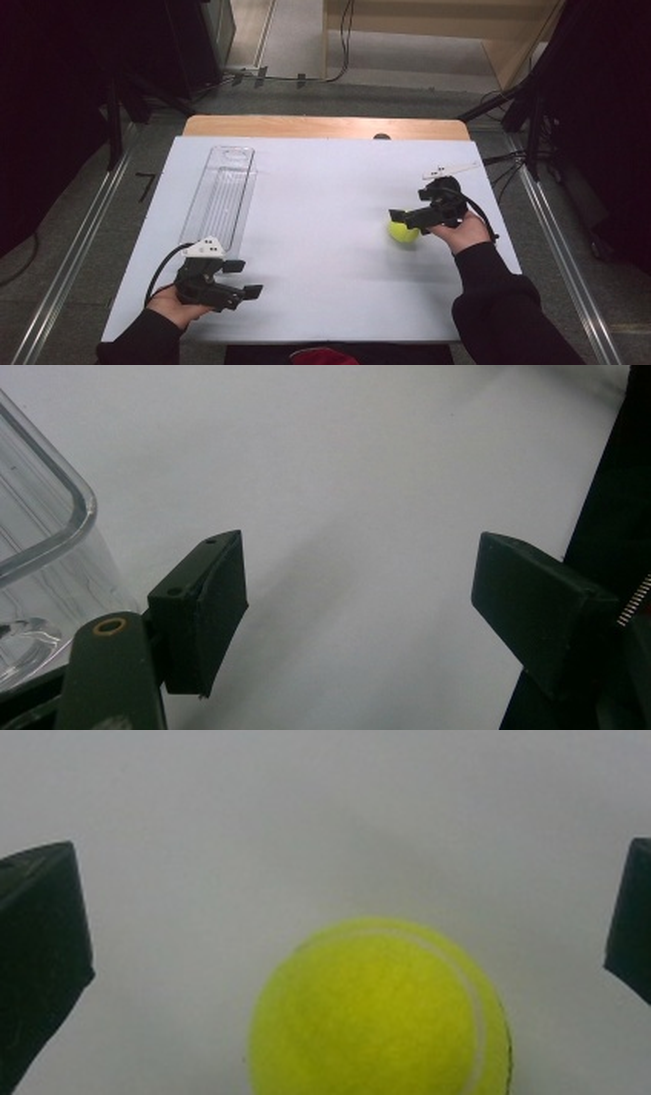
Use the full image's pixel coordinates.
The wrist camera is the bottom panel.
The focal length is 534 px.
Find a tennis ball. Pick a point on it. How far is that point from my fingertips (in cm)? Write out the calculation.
Where the fingertips would meet: at (352, 900), depth ≈ 11.2 cm
Tennis ball: at (380, 1042), depth ≈ 10.7 cm
Forward = object depth − fingertip depth = 10.7 − 11.2 = -0.5 cm
Right of the fingertips ≈ 0.5 cm
Down from the fingertips ≈ 2.8 cm
Straight-line distance = √(forward² + right² + down²) = √((-0.5)² + 0.5² + 2.8²) = 2.9 cm
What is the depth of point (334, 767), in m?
0.216
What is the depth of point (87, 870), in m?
0.219
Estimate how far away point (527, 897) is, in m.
0.179
